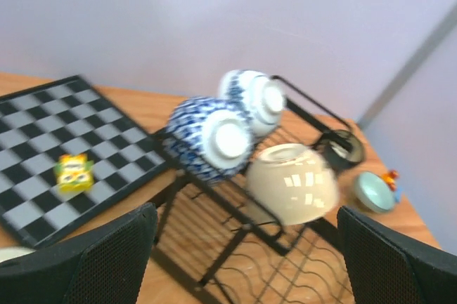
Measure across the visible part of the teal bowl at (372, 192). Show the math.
True size ≈ 11.5 cm
Edges: (357, 176), (391, 210)
Size in pixels = √((391 − 357)² + (210 − 176)²) = 48 px
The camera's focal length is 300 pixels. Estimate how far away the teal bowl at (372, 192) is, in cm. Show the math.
Depth = focal length × true size ÷ size in pixels = 300 × 11.5 ÷ 48 = 71.9 cm
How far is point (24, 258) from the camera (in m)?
0.080
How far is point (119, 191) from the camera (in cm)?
54.2
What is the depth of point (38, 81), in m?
0.659
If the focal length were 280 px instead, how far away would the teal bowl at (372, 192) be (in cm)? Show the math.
Depth = focal length × true size ÷ size in pixels = 280 × 11.5 ÷ 48 = 67.1 cm
